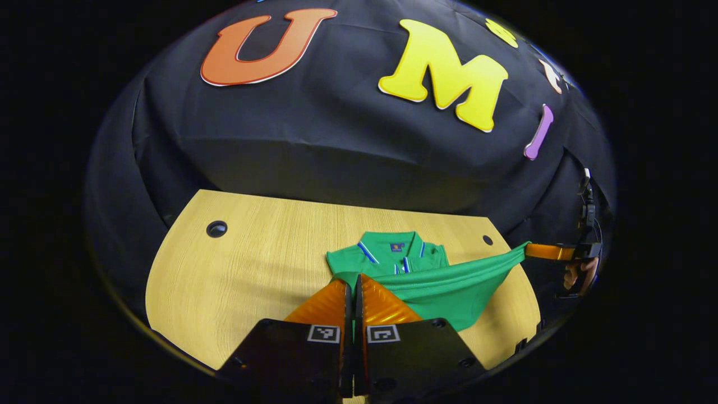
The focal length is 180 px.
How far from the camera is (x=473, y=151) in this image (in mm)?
400

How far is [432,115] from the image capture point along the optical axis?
33.5 cm

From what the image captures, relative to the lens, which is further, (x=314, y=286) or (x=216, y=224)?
(x=216, y=224)

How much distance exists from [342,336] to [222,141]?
460mm

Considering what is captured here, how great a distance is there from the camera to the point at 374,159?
0.398 meters

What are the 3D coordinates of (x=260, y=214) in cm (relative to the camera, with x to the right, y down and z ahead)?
(-23.3, 2.5, 38.6)

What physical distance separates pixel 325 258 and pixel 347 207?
7.69 inches

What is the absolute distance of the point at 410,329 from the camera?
2.40 inches

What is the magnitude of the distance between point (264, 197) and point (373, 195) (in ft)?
0.977

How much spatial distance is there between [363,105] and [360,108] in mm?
11

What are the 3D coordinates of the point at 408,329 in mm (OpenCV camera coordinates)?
(24, 65, 61)

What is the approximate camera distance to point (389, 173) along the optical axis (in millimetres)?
430

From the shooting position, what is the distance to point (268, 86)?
258mm

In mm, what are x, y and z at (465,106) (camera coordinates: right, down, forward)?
(261, -272, 314)

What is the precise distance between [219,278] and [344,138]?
405mm

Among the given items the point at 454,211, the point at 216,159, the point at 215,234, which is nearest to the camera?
the point at 215,234

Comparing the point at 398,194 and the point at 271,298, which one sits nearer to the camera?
the point at 271,298

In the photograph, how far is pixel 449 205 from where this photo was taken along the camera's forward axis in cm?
54.7

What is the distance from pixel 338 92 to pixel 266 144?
0.199 metres

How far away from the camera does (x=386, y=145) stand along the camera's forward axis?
1.237ft

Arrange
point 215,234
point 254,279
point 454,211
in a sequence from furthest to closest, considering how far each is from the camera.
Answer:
point 454,211 > point 215,234 > point 254,279

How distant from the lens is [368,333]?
0.200 ft
